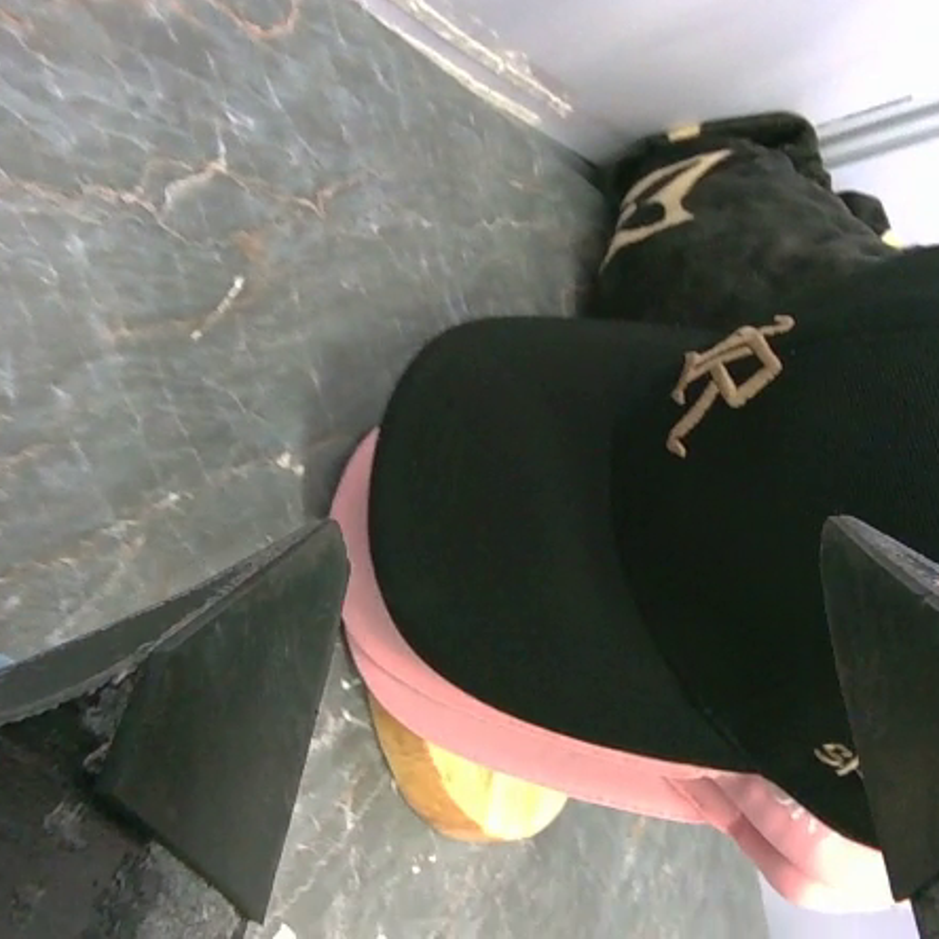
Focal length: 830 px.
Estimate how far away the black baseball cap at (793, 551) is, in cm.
22.7
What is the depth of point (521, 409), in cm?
26.9
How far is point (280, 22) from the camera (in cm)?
31.6
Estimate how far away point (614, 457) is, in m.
0.254
